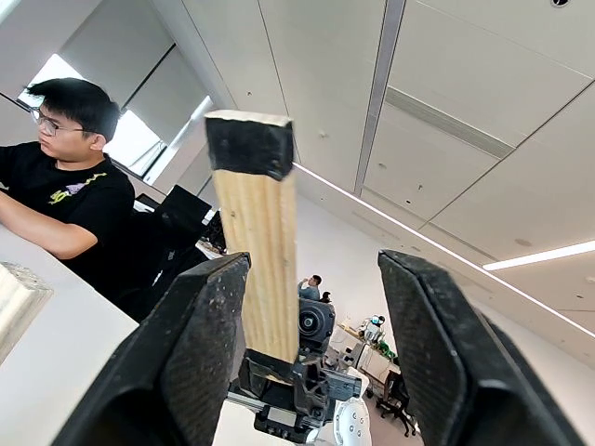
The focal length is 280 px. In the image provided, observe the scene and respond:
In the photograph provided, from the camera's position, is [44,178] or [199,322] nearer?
[199,322]

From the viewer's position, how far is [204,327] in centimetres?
6.5

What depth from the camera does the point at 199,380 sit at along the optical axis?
6.2 centimetres

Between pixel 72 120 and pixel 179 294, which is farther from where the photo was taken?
pixel 72 120

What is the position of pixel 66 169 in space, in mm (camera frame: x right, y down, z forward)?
(-812, -242, 951)

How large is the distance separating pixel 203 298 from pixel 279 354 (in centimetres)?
12.5

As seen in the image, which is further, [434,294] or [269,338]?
[269,338]

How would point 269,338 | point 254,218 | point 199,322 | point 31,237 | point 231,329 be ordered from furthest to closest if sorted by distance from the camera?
point 31,237 > point 269,338 > point 254,218 > point 231,329 > point 199,322

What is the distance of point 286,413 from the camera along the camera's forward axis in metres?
0.203

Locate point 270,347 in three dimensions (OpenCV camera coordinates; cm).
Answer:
(-2.3, 6.5, 17.4)

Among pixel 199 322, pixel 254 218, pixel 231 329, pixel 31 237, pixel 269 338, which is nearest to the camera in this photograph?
pixel 199 322

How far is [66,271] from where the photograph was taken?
764 millimetres

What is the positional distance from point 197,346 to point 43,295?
19.8 centimetres

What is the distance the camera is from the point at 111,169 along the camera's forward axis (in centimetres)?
101.7

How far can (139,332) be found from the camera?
58 mm

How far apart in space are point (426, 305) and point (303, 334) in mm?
161

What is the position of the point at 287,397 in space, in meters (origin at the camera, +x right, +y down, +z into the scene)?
(-0.014, 0.112, 0.203)

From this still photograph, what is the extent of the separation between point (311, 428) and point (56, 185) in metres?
1.142

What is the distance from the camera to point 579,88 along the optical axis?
1476mm

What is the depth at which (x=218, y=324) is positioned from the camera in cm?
7.3

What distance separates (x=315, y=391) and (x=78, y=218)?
1006mm

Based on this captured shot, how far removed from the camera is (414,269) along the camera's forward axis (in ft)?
0.239

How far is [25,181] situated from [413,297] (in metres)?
1.287
